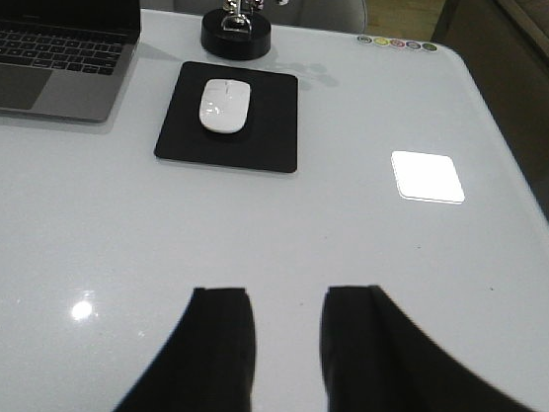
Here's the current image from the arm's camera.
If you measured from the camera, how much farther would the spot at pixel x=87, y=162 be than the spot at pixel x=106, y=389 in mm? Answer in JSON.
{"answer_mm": 158}
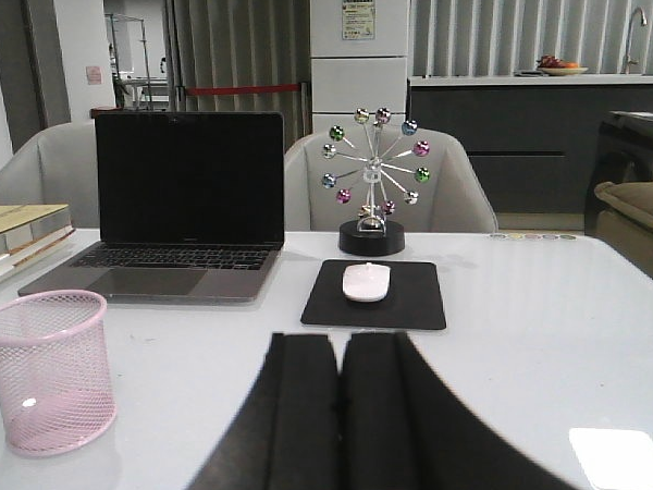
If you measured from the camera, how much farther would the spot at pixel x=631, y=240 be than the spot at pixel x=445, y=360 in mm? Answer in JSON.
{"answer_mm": 929}
